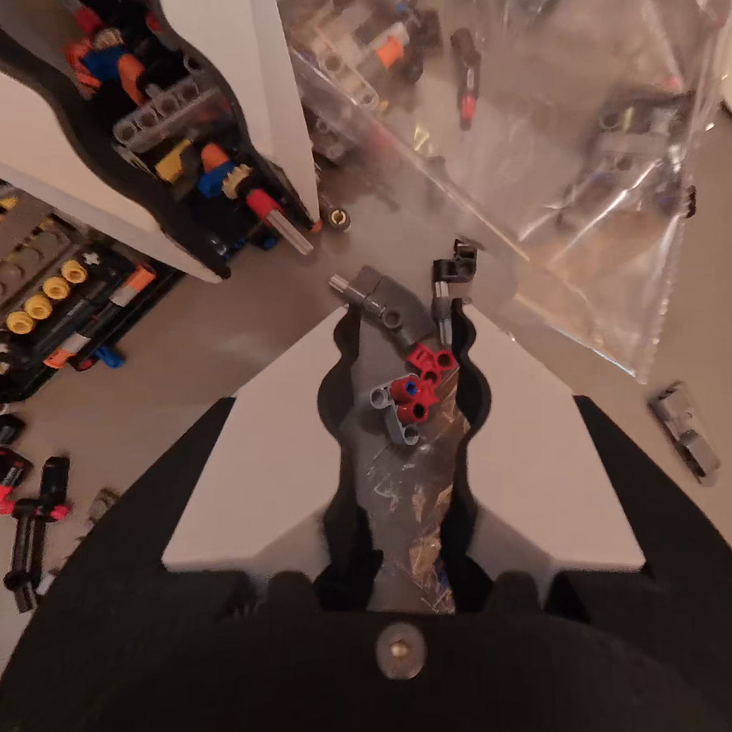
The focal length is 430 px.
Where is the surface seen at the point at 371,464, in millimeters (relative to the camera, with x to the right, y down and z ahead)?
(4, 36, 165)

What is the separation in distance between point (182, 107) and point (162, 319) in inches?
2.93

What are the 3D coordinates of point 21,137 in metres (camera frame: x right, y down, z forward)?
(-0.062, -0.042, 0.085)

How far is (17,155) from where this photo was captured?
0.284ft

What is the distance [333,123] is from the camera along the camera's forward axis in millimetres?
145

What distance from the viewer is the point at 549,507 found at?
0.068 meters

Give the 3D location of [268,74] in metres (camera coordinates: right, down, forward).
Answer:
(-0.019, -0.060, 0.089)

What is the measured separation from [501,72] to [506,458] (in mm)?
145

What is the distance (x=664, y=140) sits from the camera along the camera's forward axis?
0.134 meters

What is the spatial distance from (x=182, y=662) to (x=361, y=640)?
0.020 m

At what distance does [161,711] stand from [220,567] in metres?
0.019

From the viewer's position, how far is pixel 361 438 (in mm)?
165

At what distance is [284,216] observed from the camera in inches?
5.83

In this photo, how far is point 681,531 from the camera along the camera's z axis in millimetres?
63

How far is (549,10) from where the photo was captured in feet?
0.413

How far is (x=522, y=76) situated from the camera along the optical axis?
0.147 meters
